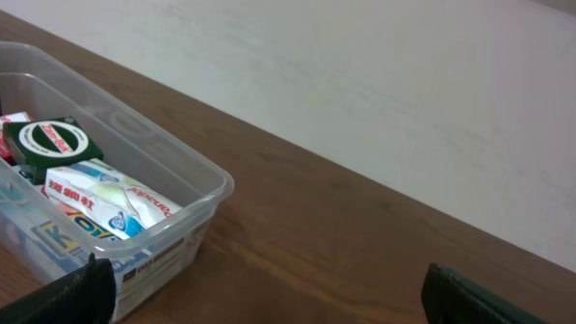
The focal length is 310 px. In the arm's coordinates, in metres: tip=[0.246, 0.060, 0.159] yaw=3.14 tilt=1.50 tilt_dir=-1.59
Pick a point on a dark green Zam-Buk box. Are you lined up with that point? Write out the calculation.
Dark green Zam-Buk box: at (49, 144)
Where the gripper would land if lowered vertically: below the image
Gap right in the image ≈ -0.187 m
Gap up in the image ≈ 0.203 m
Image right, in the arm's axes = (cos(yaw), sin(yaw)) = (cos(3.14), sin(3.14)) = (-1.000, 0.002)
Image up, in the arm's axes = (-sin(yaw), cos(yaw)) = (-0.002, -1.000)
Move = gap right × image right + gap up × image up = -0.187 × (-1.000, 0.002) + 0.203 × (-0.002, -1.000) = (0.187, -0.203) m
Target = tip + move = (0.246, 0.060) + (0.187, -0.203) = (0.433, -0.143) m
Distance to move = √(0.187² + (-0.203)²) = 0.276 m
Lined up (within 0.02 m)? 0.276 ≥ 0.02, so no
